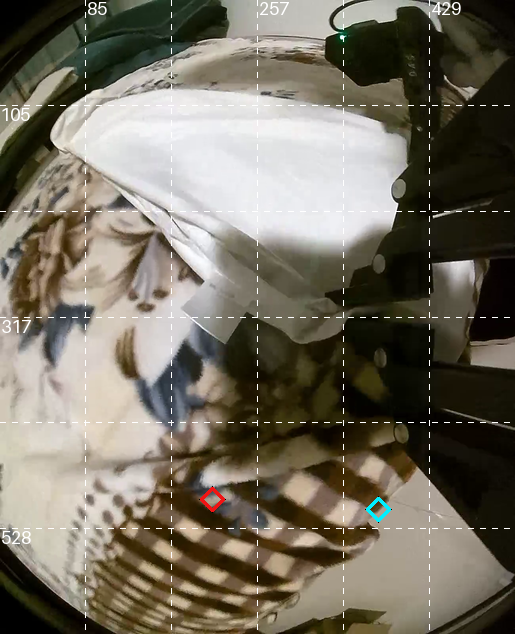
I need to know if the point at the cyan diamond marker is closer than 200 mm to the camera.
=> yes
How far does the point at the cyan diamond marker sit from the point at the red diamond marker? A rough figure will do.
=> About 102 mm apart.
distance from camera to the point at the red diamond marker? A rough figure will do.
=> Around 95 mm.
